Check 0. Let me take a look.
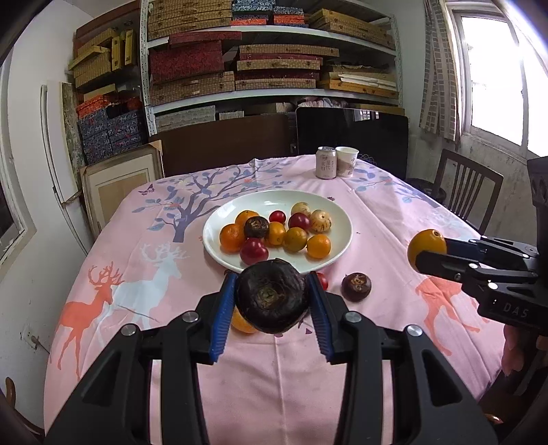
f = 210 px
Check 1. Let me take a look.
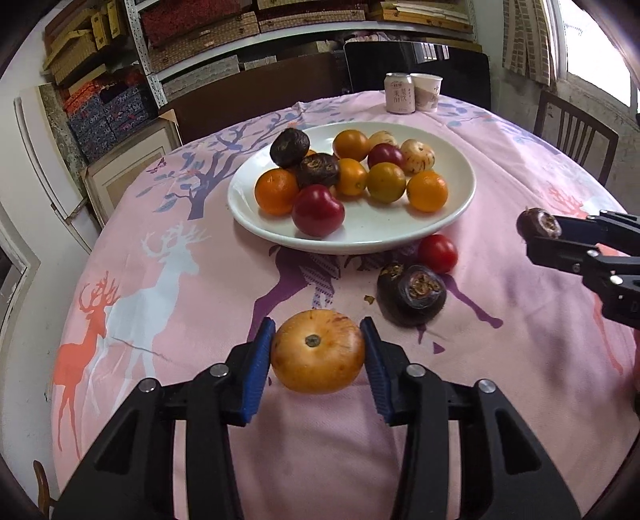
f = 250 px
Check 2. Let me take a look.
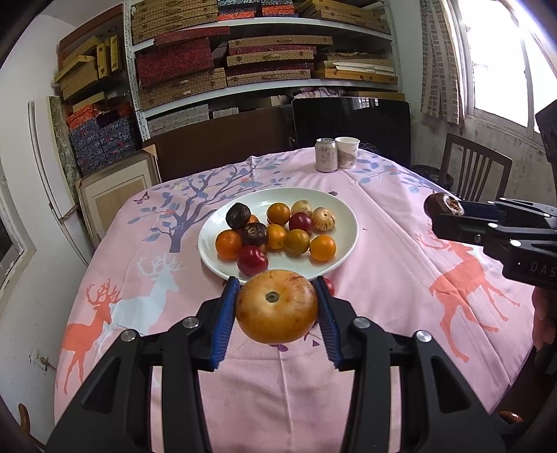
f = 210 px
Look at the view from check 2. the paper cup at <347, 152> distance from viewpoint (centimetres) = 55.4
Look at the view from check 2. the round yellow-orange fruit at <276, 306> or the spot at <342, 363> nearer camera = spot at <342, 363>
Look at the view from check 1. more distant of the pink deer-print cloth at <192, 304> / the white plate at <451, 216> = pink deer-print cloth
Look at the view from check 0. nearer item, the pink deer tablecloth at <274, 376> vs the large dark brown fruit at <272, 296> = large dark brown fruit
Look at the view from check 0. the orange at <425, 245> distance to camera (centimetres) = 13.4
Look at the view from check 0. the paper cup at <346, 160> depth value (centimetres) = 58.2
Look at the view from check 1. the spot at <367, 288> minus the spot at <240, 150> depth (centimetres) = -23.9
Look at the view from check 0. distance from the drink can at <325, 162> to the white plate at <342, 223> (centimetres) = 28.8
